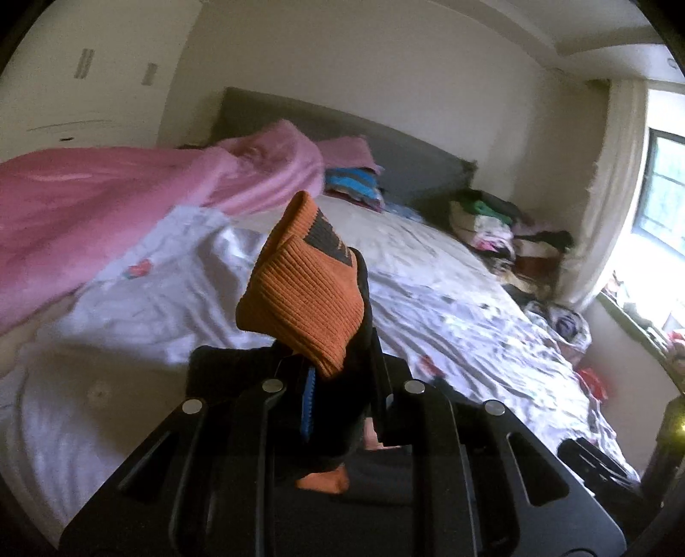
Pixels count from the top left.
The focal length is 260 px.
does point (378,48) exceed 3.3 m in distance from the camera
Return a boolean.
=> false
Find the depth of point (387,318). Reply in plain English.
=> It's about 0.54 m away.
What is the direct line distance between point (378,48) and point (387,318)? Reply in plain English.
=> 2.32 m or so.
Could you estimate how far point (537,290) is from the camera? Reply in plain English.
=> I'd estimate 1.58 m.
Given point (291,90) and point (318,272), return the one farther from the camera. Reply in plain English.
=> Point (291,90) is deeper.
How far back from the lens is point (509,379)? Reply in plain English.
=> Roughly 0.47 m from the viewpoint.
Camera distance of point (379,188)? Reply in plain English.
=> 1.91 m or so.
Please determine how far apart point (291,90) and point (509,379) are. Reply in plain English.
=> Around 2.32 m, point to point.
